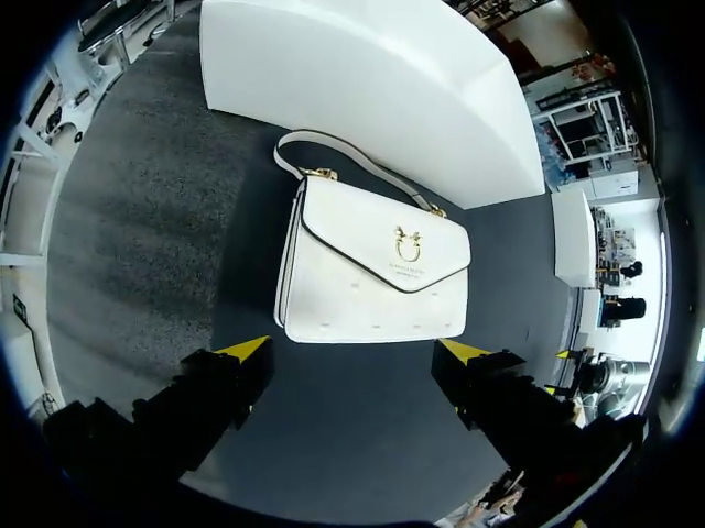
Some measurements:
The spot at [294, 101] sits 168mm from the camera.
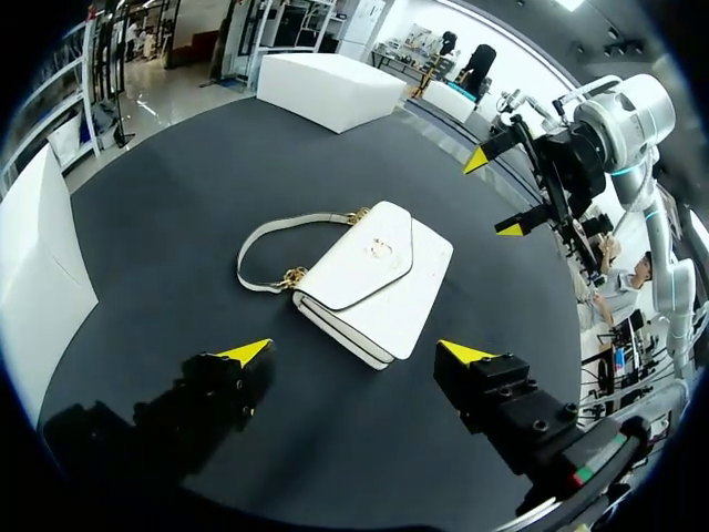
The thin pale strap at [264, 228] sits 304mm from the camera.
